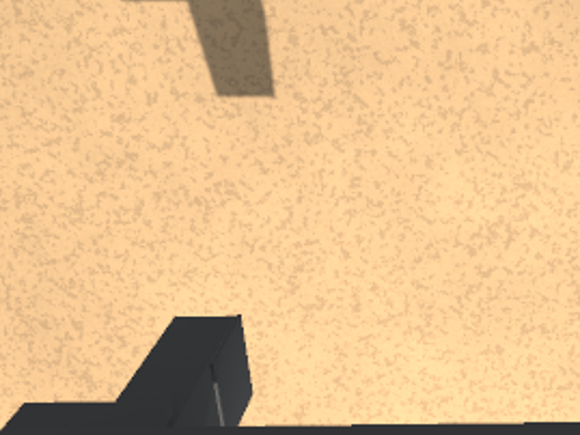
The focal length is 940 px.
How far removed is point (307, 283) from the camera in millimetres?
228

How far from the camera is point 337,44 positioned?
8.08 inches

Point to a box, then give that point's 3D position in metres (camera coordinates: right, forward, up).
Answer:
[553, 59], at (0.056, 0.195, 0.034)

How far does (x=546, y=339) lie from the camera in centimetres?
21.9

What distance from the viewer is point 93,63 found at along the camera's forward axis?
0.720 ft
